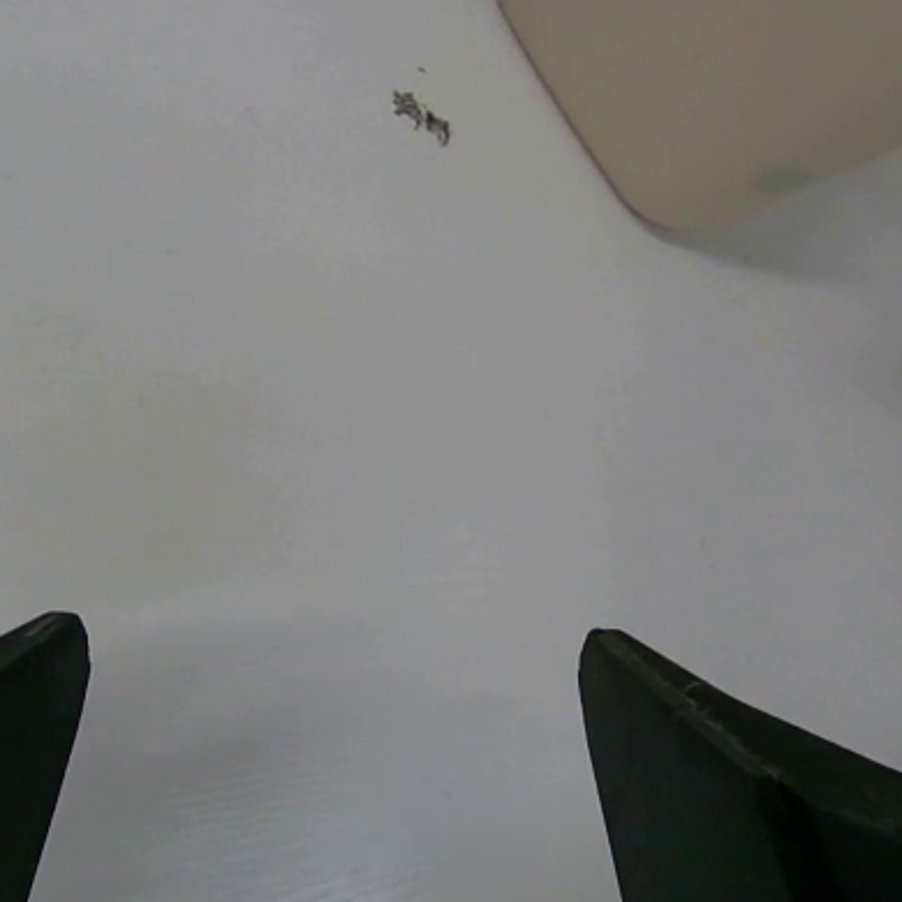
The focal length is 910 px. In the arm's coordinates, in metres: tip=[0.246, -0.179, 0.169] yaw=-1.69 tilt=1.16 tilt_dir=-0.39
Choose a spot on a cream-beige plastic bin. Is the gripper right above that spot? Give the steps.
Cream-beige plastic bin: at (718, 93)
Going straight down, the gripper lands at: (83, 678)
Offset right in the picture ≈ 0.215 m
Offset up in the picture ≈ 0.238 m
Picture right, in the arm's axes = (cos(yaw), sin(yaw)) = (cos(-1.69), sin(-1.69)) = (-0.119, -0.993)
Picture up, in the arm's axes = (-sin(yaw), cos(yaw)) = (0.993, -0.119)
Move = offset right × picture right + offset up × picture up = 0.215 × (-0.119, -0.993) + 0.238 × (0.993, -0.119) = (0.211, -0.242) m
Goal = tip + move = (0.246, -0.179) + (0.211, -0.242) = (0.457, -0.421) m
Length of the move = √(0.211² + (-0.242)²) = 0.321 m
Lined up (within 0.02 m)? 0.321 ≥ 0.02, so no
